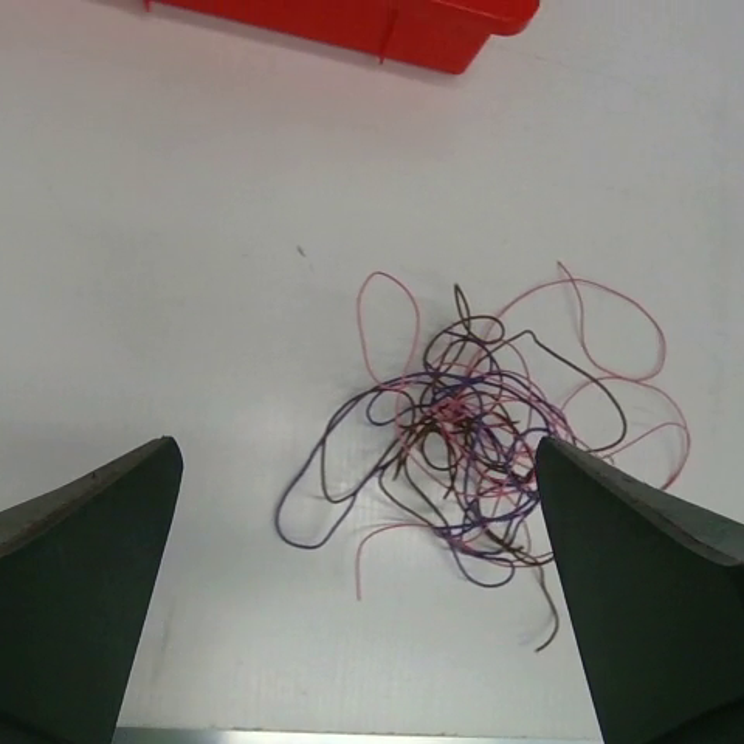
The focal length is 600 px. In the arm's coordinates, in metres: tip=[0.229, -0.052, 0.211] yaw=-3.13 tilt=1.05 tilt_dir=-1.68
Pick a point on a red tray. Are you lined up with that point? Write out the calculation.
Red tray: at (440, 34)
Where the gripper would land, going straight down: (267, 467)
Offset right in the picture ≈ 0.098 m
Offset up in the picture ≈ 0.257 m
Picture right, in the arm's axes = (cos(yaw), sin(yaw)) = (cos(-3.13), sin(-3.13)) = (-1.000, -0.012)
Picture up, in the arm's axes = (-sin(yaw), cos(yaw)) = (0.012, -1.000)
Move = offset right × picture right + offset up × picture up = 0.098 × (-1.000, -0.012) + 0.257 × (0.012, -1.000) = (-0.095, -0.258) m
Target = tip + move = (0.229, -0.052) + (-0.095, -0.258) = (0.134, -0.310) m
Length of the move = √((-0.095)² + (-0.258)²) = 0.275 m
Lined up (within 0.02 m)? 0.275 ≥ 0.02, so no
